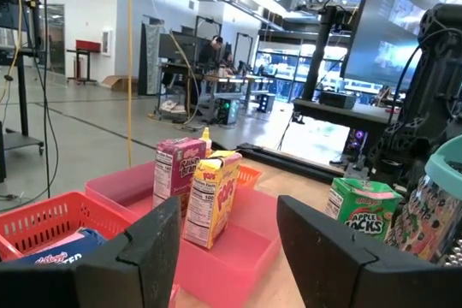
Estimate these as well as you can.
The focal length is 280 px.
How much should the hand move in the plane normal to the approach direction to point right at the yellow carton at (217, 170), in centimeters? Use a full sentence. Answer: The in-plane displacement from the gripper axis to the yellow carton at (217, 170) amounts to 0.8 centimeters right and 7.5 centimeters down.
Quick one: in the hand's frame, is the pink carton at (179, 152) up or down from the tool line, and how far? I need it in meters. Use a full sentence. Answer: For the arm to point straight at the pink carton at (179, 152), its up/down shift in the gripper's own frame is 0.074 meters down.
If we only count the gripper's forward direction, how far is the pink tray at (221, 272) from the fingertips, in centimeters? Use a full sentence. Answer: The gripper's remaining advance to be level with the pink tray at (221, 272) is 11.9 centimeters.
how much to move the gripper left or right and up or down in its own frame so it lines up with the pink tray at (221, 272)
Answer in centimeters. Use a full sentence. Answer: The alignment correction needed for the pink tray at (221, 272) in the tool frame is 0.8 centimeters right and 14.3 centimeters down.
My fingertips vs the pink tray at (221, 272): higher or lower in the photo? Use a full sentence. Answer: The fingertips are higher in the photo.
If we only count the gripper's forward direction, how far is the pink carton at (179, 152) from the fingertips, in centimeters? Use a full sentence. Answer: The gripper's remaining advance to be level with the pink carton at (179, 152) is 27.6 centimeters.
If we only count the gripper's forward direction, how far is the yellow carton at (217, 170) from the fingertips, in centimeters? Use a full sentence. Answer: The gripper's remaining advance to be level with the yellow carton at (217, 170) is 21.4 centimeters.
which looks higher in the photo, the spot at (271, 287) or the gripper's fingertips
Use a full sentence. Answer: The gripper's fingertips are higher in the photo.
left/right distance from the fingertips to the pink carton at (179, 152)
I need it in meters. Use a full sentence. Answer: Laterally, the pink carton at (179, 152) lies away from the gripper tips by 0.043 meters left.
